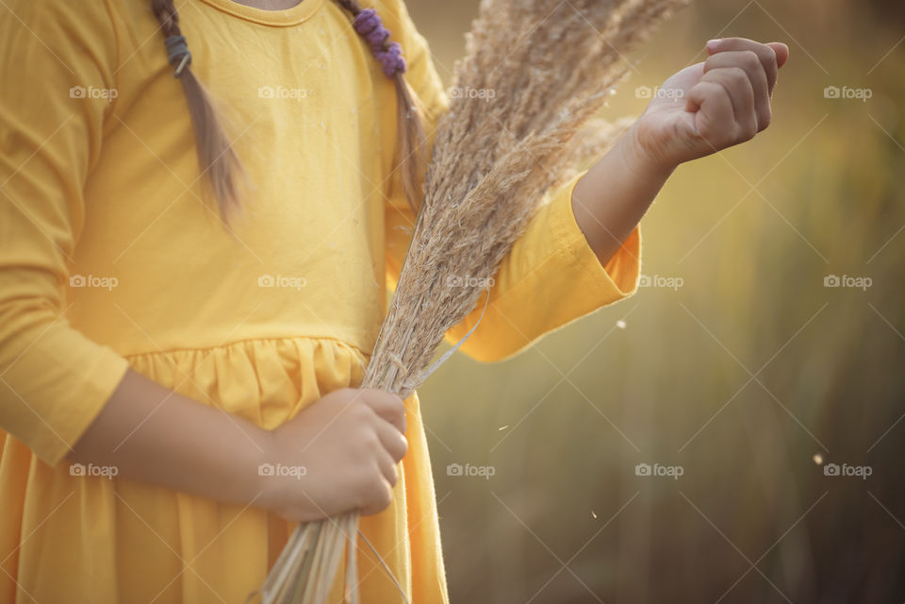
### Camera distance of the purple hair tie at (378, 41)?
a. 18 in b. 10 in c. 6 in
a

